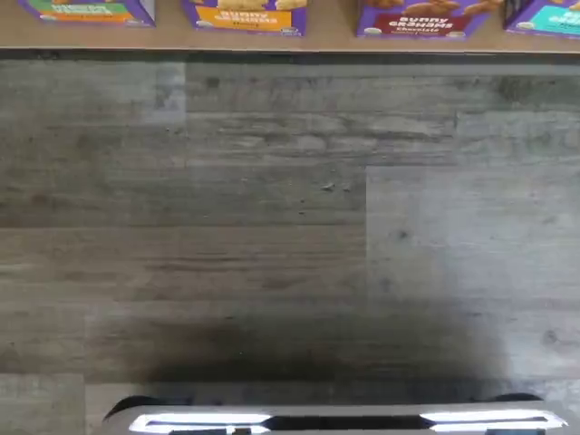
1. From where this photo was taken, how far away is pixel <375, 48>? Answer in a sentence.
Pixel <375, 48> sits 688 millimeters from the camera.
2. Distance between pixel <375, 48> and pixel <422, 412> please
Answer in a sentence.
The straight-line distance between pixel <375, 48> and pixel <422, 412> is 435 millimeters.
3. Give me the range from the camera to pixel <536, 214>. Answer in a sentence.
Seen from the camera, pixel <536, 214> lies at a depth of 759 millimeters.
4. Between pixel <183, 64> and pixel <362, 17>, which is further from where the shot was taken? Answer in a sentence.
Out of pixel <362, 17> and pixel <183, 64>, the one further from the camera is pixel <183, 64>.
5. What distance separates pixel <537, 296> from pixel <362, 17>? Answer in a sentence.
Pixel <537, 296> and pixel <362, 17> sit about 444 millimeters from each other.
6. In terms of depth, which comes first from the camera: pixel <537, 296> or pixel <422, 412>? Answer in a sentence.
Out of pixel <537, 296> and pixel <422, 412>, closest to the camera is pixel <422, 412>.
